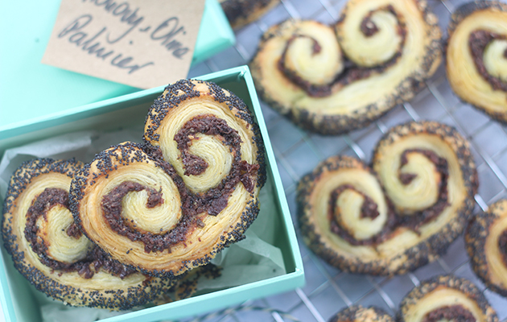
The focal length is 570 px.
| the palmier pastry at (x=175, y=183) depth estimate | 196 millimeters |
